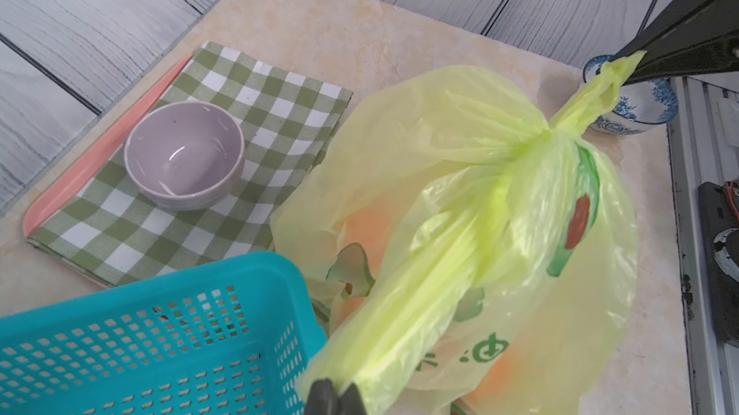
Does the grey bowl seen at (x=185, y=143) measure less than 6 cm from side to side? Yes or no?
No.
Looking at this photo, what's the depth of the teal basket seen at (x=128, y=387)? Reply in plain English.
In camera coordinates, the teal basket seen at (x=128, y=387) has a depth of 30.3 cm.
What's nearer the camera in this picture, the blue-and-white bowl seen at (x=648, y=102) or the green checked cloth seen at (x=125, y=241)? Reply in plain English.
Between the blue-and-white bowl seen at (x=648, y=102) and the green checked cloth seen at (x=125, y=241), the one more in the foreground is the green checked cloth.
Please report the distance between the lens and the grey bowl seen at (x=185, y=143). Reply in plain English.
The grey bowl seen at (x=185, y=143) lies at roughly 39.1 cm from the camera.
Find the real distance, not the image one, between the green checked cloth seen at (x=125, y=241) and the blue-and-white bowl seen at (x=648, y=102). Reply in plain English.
The vector from the green checked cloth seen at (x=125, y=241) to the blue-and-white bowl seen at (x=648, y=102) has a length of 66.4 cm.
